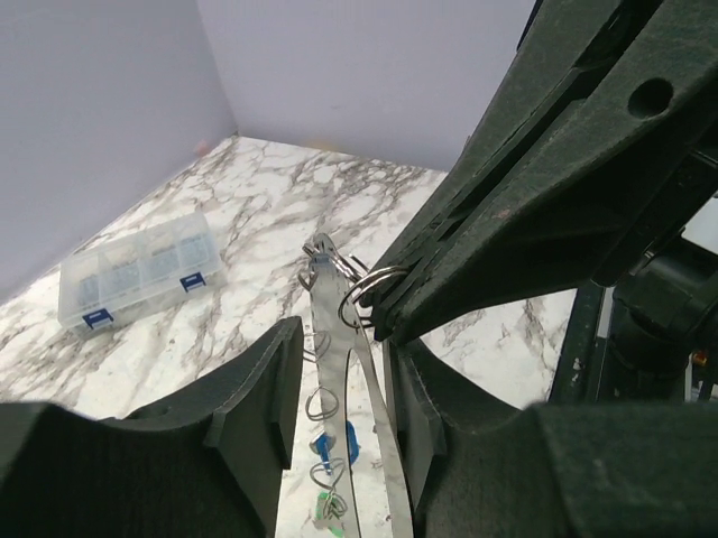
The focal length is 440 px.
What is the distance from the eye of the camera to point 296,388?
0.140 meters

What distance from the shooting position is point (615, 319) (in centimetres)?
46.4

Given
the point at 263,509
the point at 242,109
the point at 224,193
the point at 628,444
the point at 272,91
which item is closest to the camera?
the point at 628,444

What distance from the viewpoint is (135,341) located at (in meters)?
0.539

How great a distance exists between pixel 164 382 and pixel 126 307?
120 millimetres

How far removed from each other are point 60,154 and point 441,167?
23.64 inches

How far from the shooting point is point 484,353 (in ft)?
1.558

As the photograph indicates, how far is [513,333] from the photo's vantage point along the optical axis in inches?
19.25

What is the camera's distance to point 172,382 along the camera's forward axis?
0.489 metres

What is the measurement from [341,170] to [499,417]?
73.5cm

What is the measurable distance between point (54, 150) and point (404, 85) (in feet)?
1.761

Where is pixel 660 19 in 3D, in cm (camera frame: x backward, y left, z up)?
(-9.7, -6.6, 5.7)

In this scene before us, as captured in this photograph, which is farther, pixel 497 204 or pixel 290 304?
pixel 290 304

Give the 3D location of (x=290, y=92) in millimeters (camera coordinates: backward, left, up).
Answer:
(-817, 136, 340)

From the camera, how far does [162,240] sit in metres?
0.628

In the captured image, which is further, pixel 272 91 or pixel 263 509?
pixel 272 91

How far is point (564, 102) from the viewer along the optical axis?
0.108m

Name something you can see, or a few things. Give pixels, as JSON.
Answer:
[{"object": "keyring", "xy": [333, 348]}, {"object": "blue key", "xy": [352, 443]}, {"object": "green key", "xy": [332, 510]}, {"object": "small wire ring", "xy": [368, 297]}]
